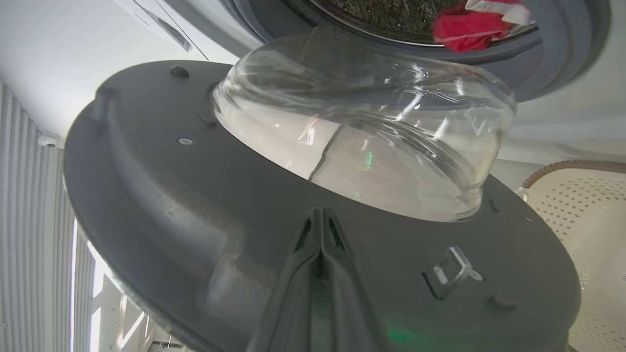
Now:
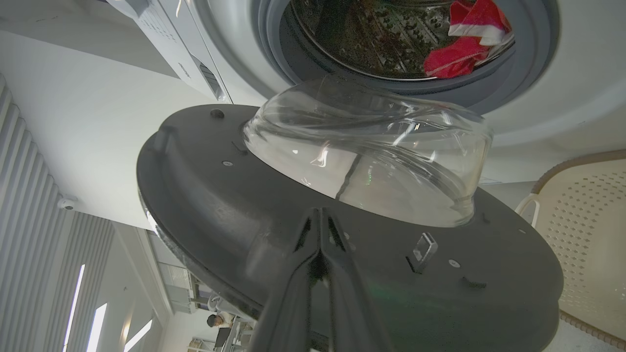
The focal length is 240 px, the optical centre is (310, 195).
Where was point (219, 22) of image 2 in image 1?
out of view
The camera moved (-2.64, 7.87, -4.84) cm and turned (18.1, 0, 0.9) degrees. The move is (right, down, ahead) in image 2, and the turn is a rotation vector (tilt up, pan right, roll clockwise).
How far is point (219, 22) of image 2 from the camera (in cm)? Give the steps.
Match in image 1: out of view, so can't triangulate
Estimated depth ≈ 27.2 cm
